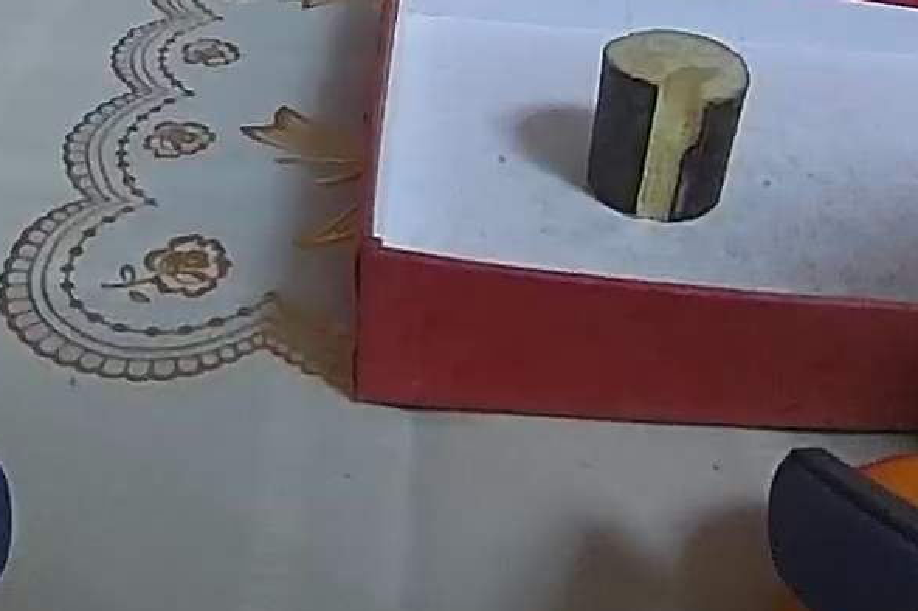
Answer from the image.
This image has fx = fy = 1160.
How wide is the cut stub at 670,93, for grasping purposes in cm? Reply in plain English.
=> It measures about 3.3cm.
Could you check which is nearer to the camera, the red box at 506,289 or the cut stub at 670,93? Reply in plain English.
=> The red box is nearer.
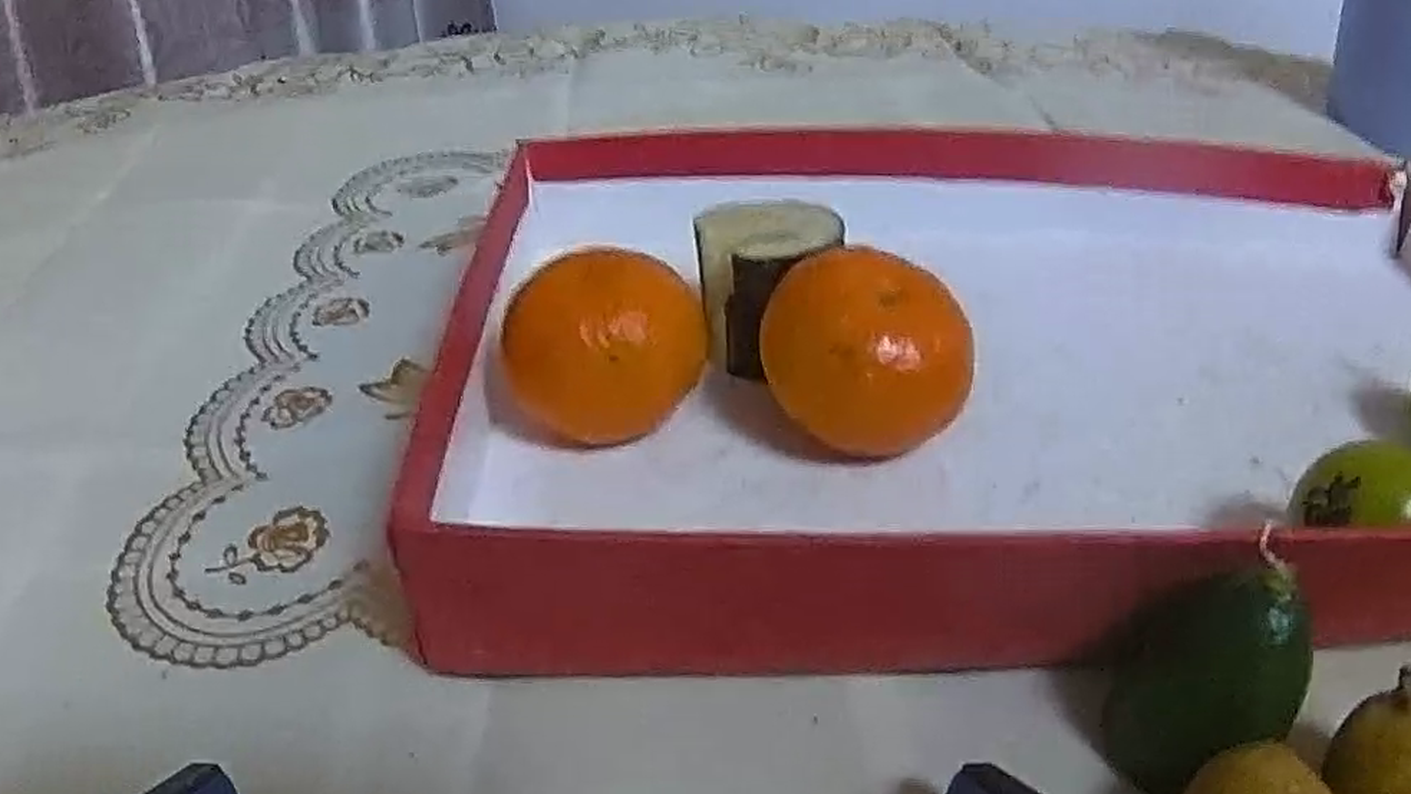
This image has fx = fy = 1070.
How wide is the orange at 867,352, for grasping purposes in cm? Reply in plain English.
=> It measures about 4.6cm.
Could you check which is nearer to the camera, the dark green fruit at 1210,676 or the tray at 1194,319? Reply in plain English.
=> The dark green fruit is nearer.
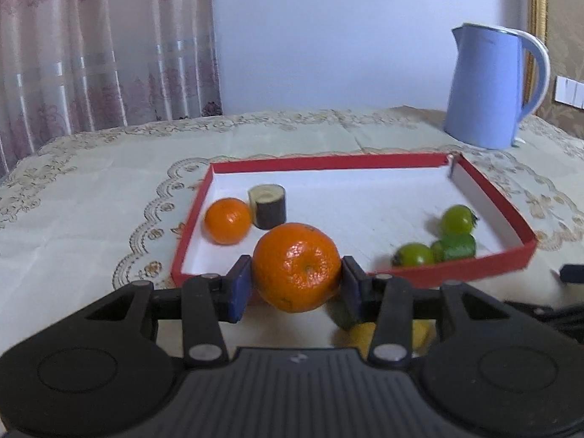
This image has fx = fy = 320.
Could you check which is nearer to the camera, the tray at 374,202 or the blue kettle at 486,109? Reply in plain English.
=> The tray is nearer.
